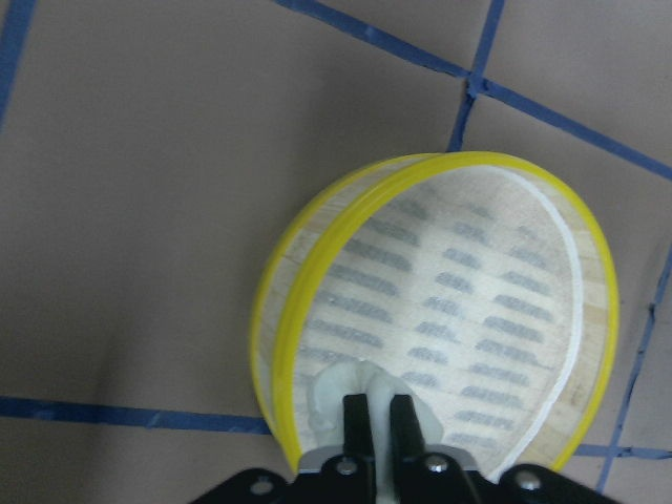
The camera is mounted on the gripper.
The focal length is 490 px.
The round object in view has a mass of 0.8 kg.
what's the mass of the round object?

0.8 kg

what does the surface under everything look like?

Greyish-brown with blue lines crossing it

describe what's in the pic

A round yellow-rimmed object with rows of grey dashes on its white face sits on a greyish surface with blue lines, with a dark gripper and something whitish at the bottom.

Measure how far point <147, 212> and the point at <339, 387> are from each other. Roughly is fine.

~14 centimeters.

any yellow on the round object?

Yes, its rim is yellow

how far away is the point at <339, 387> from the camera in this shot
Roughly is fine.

~17 centimeters.

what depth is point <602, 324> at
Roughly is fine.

~30 centimeters.

